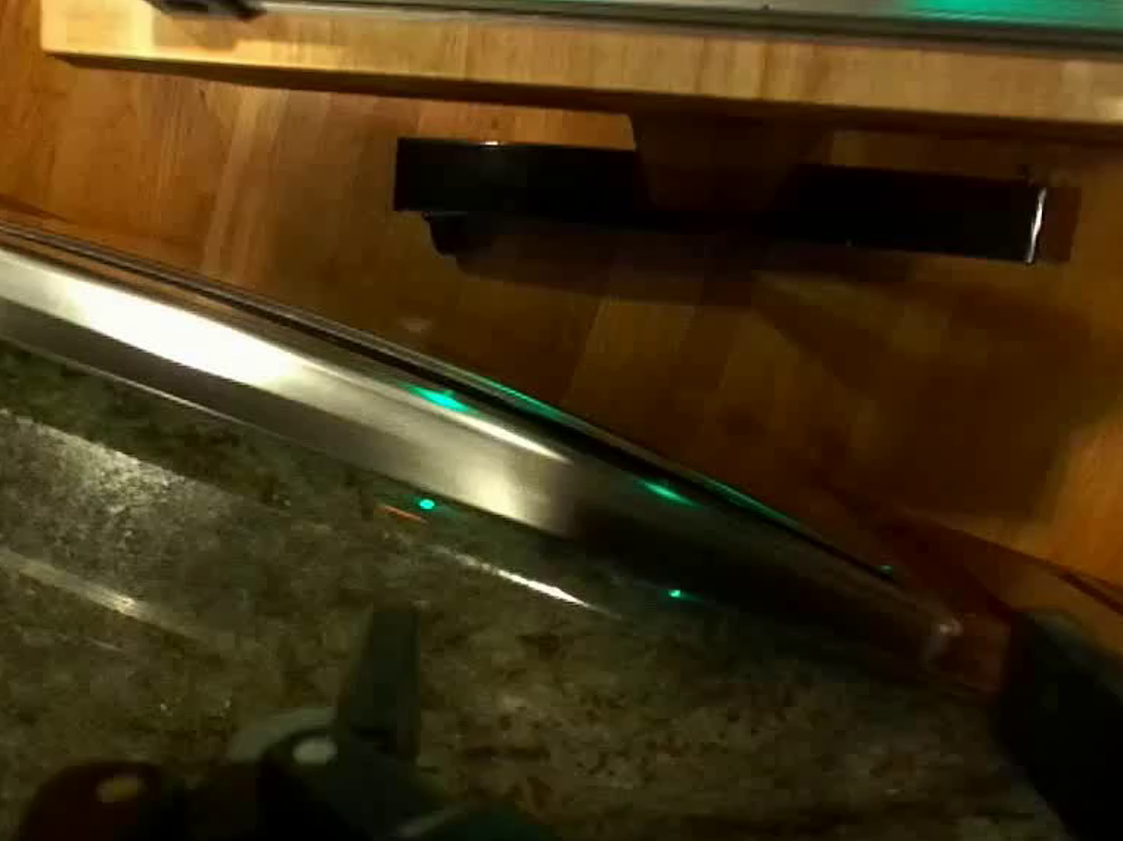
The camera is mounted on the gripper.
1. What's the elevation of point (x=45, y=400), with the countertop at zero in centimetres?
0.0 cm.
